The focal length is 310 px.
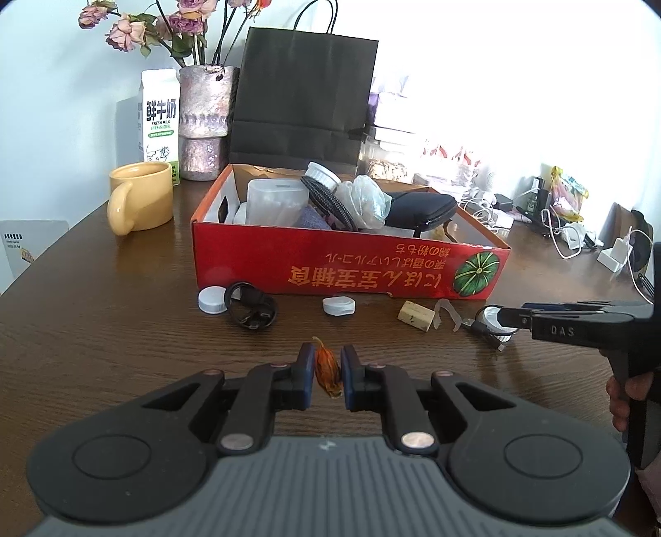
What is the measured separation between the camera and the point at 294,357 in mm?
228

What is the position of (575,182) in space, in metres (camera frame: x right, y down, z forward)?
(0.794, -0.301, 0.722)

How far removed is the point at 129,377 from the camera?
179 mm

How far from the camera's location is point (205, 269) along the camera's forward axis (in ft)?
0.858

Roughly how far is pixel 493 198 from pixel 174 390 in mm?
830

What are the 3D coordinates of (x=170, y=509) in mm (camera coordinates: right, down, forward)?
(-27, 39, 35)

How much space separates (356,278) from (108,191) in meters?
0.753

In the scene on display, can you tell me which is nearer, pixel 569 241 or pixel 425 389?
pixel 425 389

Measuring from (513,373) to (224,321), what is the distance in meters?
0.263

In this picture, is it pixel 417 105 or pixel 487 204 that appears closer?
pixel 417 105

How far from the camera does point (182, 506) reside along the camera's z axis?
0.121 feet

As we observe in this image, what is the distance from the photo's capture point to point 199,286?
272mm

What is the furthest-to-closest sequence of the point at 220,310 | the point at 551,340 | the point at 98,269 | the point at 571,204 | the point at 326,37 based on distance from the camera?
1. the point at 571,204
2. the point at 326,37
3. the point at 98,269
4. the point at 220,310
5. the point at 551,340

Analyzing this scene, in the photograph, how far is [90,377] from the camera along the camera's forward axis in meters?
0.168

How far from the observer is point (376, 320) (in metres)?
0.279

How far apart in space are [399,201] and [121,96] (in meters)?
0.712

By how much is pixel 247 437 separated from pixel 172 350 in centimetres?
18.4

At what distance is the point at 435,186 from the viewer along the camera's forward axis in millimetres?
598

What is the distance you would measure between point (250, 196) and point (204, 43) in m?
0.376

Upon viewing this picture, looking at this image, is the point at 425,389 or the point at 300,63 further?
the point at 300,63

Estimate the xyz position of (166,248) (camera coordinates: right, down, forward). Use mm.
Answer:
(-195, -34, 336)

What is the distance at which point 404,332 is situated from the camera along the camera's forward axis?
0.270 m

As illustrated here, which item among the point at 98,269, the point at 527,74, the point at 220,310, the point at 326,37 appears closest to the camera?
the point at 220,310
